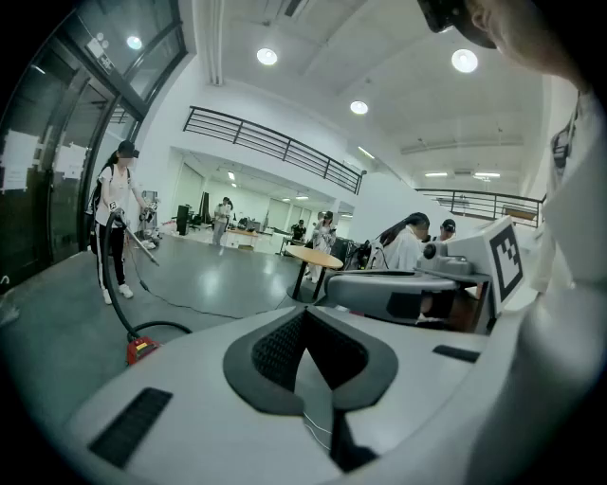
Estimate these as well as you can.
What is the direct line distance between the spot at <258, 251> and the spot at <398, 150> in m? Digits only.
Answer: 6.99
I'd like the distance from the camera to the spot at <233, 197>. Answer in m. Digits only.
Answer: 6.71
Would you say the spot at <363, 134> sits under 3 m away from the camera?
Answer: No
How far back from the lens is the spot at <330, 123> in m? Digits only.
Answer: 4.01
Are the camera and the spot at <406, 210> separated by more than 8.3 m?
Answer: No
